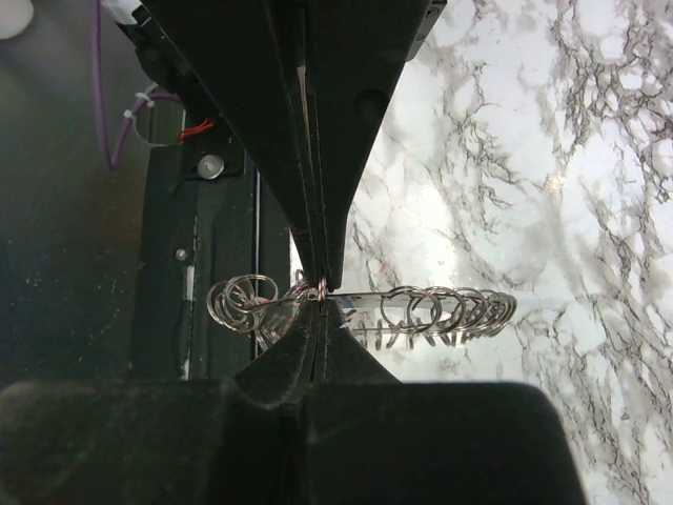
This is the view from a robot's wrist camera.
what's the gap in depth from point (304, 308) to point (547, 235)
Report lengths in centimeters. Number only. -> 24.7
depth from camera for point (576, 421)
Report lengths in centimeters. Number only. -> 33.1
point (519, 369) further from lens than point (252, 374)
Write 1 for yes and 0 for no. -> 1
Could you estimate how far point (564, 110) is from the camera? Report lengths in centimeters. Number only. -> 41.6
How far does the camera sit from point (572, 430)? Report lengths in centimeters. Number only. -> 32.9
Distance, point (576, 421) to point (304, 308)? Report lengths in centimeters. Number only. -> 30.7
